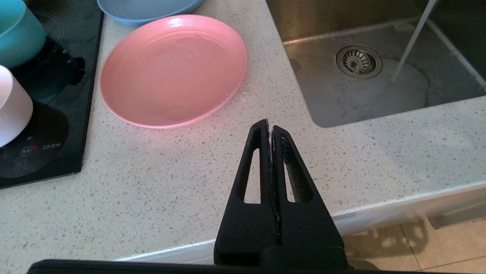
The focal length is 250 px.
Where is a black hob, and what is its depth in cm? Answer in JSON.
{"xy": [45, 126], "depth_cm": 33.0}
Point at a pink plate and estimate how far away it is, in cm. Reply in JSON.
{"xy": [172, 70], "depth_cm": 36.3}
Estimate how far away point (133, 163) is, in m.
0.29
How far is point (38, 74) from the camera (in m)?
0.38
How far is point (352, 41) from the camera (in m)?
0.66
